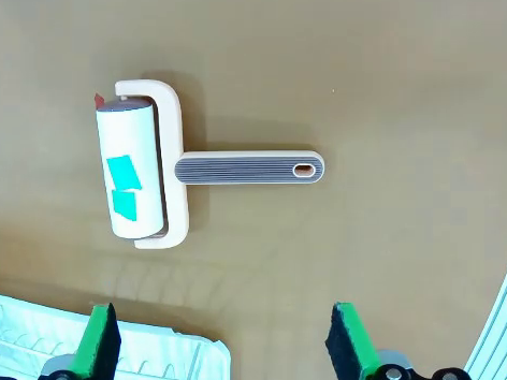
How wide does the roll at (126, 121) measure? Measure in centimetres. Approx. 4.2 cm.
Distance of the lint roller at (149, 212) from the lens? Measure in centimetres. Approx. 29.6 cm.
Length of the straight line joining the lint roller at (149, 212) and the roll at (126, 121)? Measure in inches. Approx. 2.9 in.
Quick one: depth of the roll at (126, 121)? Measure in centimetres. Approx. 26.3 cm.
